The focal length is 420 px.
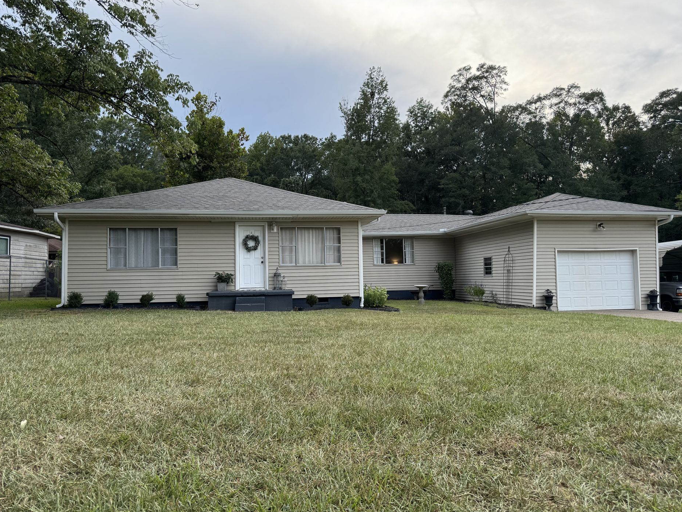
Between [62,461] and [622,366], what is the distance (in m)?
4.69

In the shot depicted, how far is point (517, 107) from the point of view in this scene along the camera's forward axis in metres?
30.6

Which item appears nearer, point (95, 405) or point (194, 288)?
point (95, 405)

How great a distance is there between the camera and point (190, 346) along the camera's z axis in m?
5.33

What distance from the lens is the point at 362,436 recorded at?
242cm

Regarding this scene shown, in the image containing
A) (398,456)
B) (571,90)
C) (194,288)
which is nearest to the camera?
(398,456)

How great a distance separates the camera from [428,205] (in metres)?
32.8

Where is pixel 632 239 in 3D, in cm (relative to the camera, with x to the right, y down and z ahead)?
(865, -48, 1256)

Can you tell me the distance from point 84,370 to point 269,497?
302 cm

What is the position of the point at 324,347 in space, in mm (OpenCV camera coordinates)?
(-213, 1148, 5312)

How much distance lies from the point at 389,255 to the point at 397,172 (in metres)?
17.1

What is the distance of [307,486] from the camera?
6.10ft

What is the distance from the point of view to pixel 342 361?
4415 mm

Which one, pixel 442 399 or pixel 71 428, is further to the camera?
pixel 442 399

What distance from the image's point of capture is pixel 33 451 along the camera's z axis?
2190mm

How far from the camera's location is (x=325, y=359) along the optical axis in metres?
4.49

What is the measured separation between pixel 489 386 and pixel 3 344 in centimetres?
588

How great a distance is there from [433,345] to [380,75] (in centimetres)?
2966

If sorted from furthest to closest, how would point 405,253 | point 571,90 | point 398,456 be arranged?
point 571,90, point 405,253, point 398,456

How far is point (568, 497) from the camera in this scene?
1.80 meters

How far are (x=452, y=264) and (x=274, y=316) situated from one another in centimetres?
955

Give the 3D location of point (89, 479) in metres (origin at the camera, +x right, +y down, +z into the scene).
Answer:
(-1.15, 1.02, 1.92)
